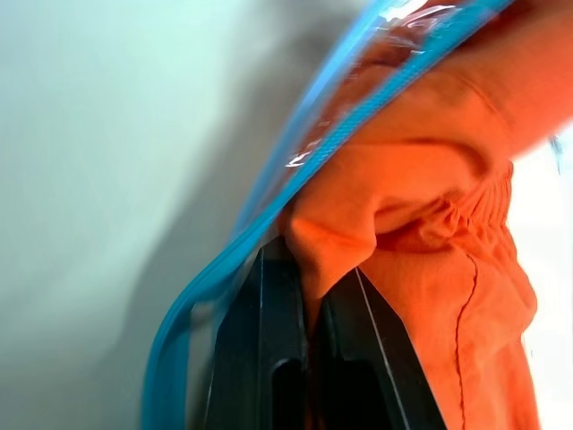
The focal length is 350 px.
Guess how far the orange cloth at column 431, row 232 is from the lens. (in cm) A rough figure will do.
approx. 9 cm
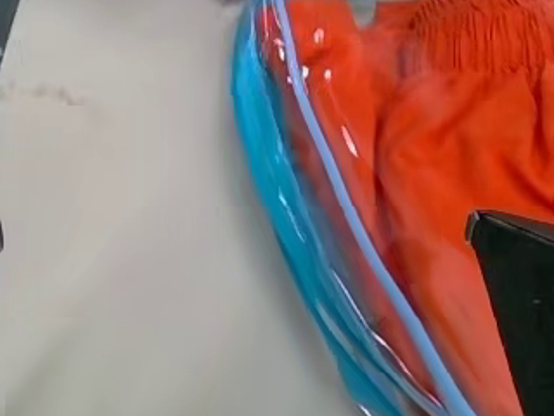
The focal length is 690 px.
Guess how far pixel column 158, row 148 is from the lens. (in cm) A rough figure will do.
approx. 25 cm
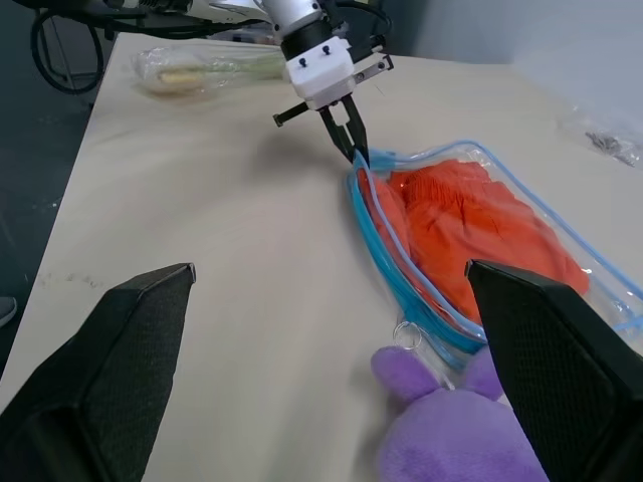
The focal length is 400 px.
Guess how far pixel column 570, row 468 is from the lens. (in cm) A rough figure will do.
approx. 6 cm
